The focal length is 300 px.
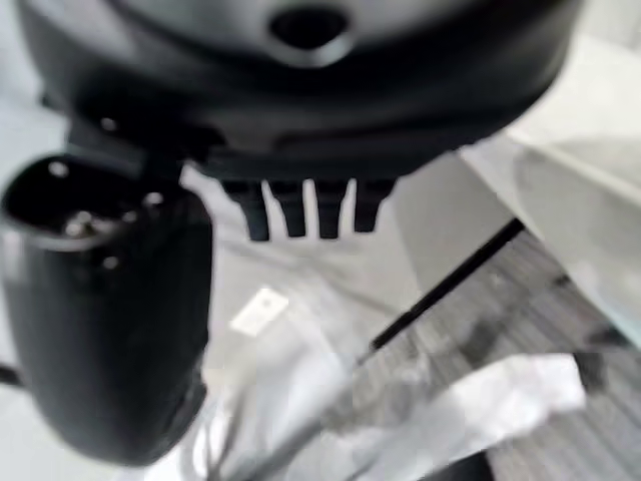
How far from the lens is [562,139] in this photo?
0.522 feet

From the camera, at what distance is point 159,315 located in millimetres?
65

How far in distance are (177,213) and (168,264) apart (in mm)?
11

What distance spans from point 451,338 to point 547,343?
21.6cm

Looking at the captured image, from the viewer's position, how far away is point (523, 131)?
177 millimetres

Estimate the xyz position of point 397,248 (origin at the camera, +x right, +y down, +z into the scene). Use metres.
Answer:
(0.177, -0.006, 0.690)

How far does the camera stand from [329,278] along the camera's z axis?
0.717m

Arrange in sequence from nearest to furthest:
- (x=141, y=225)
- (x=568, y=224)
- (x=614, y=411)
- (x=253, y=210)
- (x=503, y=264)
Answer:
(x=141, y=225)
(x=253, y=210)
(x=568, y=224)
(x=614, y=411)
(x=503, y=264)

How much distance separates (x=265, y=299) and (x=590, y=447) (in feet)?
2.173

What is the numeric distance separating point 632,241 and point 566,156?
57mm

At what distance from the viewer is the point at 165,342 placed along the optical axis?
0.227 ft

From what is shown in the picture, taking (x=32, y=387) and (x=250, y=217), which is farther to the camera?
(x=250, y=217)

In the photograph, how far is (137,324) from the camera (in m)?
0.062

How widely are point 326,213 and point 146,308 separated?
8.4 centimetres

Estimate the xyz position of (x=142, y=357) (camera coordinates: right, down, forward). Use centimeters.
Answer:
(-3.8, 2.3, 6.5)

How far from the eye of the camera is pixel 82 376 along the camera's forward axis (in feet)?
0.198

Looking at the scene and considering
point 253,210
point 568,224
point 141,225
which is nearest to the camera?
point 141,225

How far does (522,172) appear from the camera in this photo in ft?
0.661

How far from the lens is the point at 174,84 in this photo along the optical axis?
4.9 centimetres

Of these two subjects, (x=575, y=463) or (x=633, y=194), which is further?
(x=575, y=463)

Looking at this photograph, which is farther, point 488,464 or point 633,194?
point 488,464

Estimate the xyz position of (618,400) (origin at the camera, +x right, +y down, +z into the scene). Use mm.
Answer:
(494, 248, 491)
